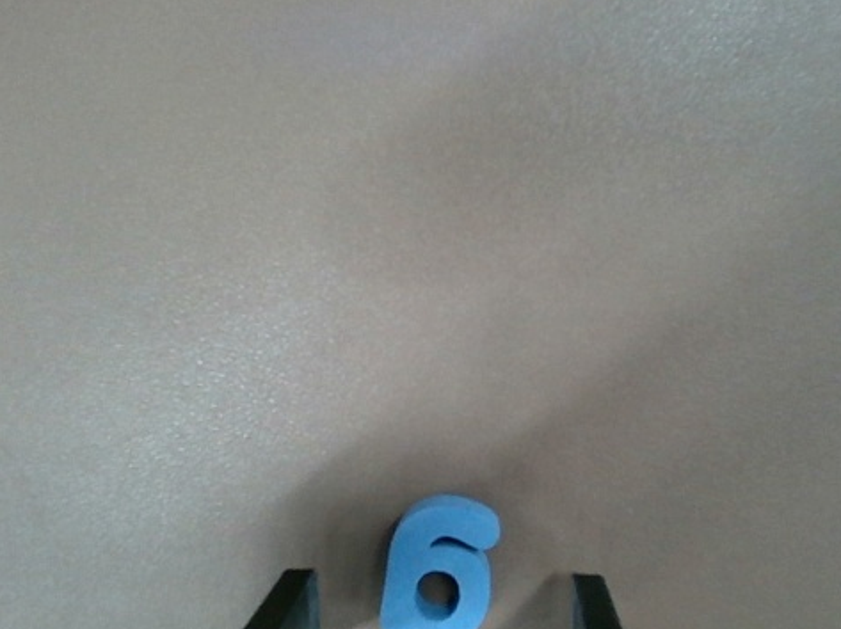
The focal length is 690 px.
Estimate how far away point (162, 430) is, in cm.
15.6
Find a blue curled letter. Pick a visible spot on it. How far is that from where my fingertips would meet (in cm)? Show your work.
Where the fingertips would meet: at (442, 625), depth ≈ 16.4 cm
Blue curled letter: at (441, 535), depth ≈ 15.1 cm
Forward = object depth - fingertip depth = 15.1 - 16.4 = -1.3 cm
Right of the fingertips ≈ 0.1 cm
Down from the fingertips ≈ -2.5 cm
Distance = √(forward² + right² + down²) = √((-1.3)² + 0.1² + (-2.5)²) = 2.8 cm
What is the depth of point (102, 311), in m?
0.15
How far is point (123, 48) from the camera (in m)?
0.14
